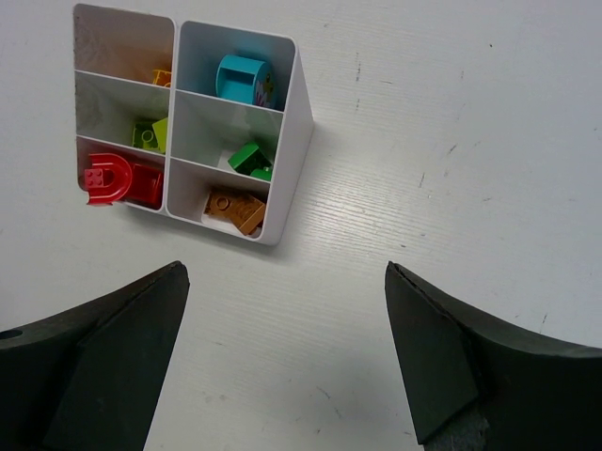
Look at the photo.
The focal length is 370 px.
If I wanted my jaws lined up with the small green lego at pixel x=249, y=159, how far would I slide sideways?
4.4 centimeters left.
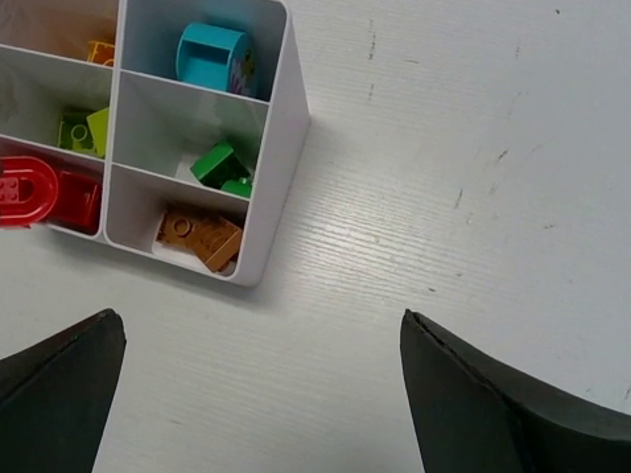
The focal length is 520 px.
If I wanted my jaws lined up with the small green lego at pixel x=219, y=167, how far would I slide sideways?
3.8 centimeters left.
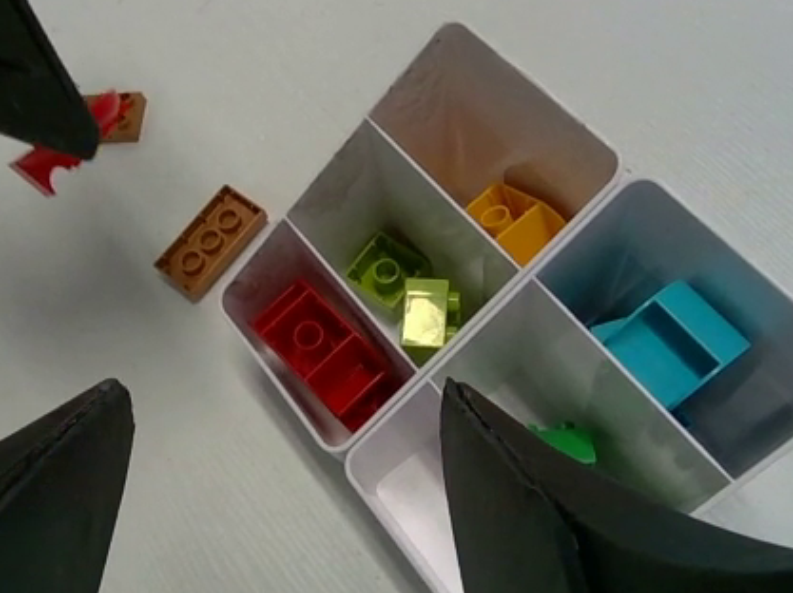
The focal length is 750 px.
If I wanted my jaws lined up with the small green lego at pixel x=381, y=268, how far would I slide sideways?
3.8 centimeters right.
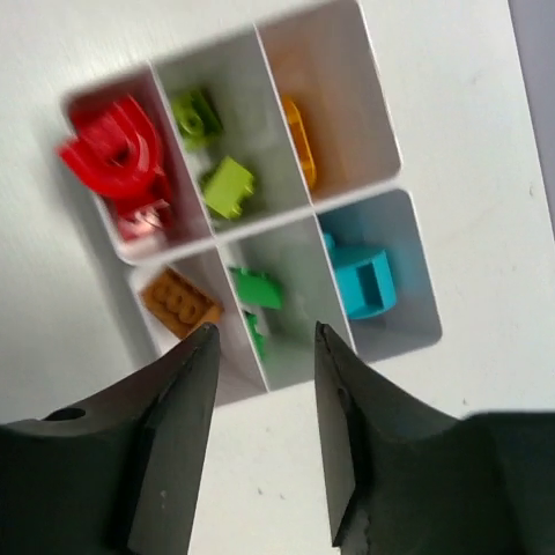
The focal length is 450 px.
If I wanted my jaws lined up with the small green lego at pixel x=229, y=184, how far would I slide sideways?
2.8 centimeters left.
